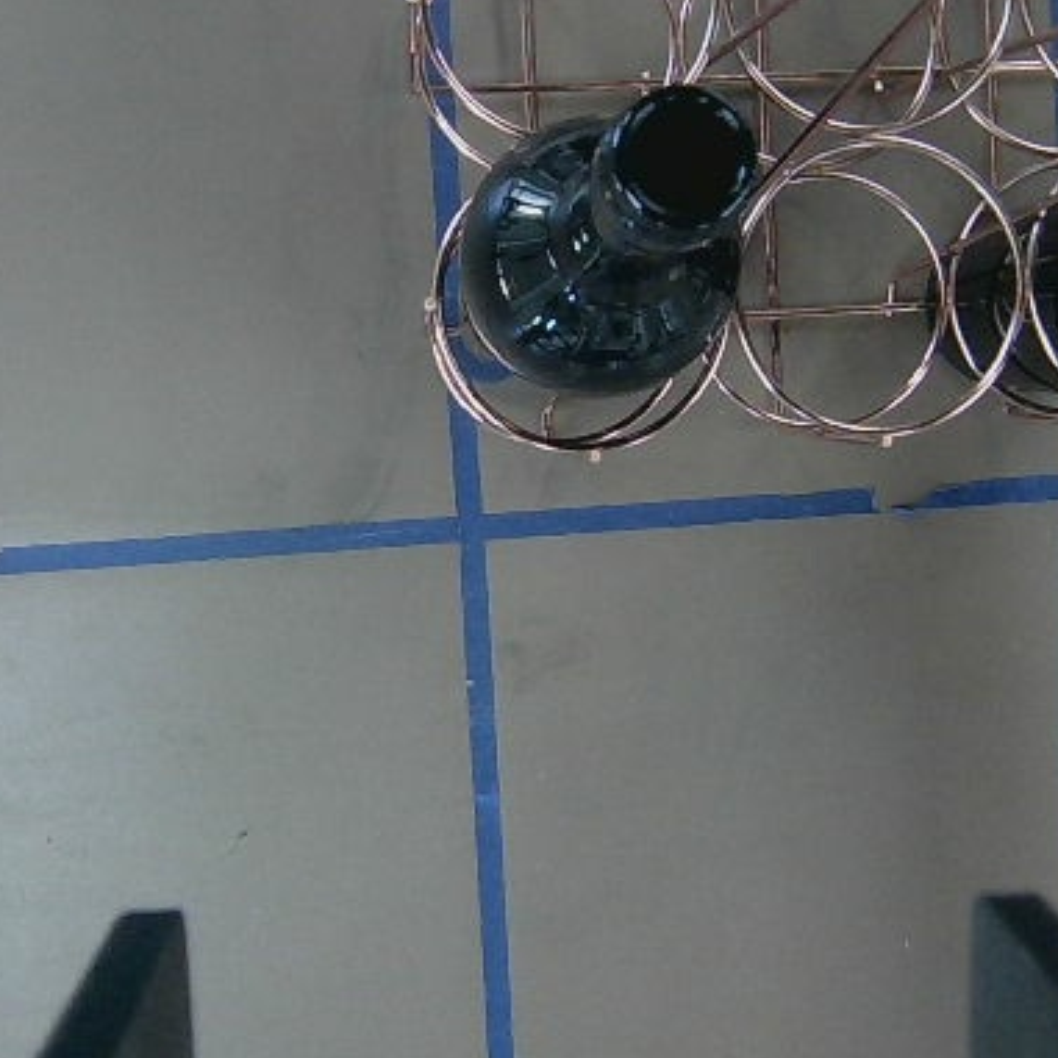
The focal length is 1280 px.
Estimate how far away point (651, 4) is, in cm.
47.7
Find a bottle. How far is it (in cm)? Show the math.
Location: (576, 251)
Endpoints: (470, 209), (737, 259)
Span in the image = √((737 - 470)² + (259 - 209)²) = 272 px
Real span ≈ 6.9 cm
Depth = focal length · real span / span in the image = 1280 · 6.9 / 272 = 32.5 cm
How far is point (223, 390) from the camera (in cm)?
47.5
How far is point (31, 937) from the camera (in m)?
0.480
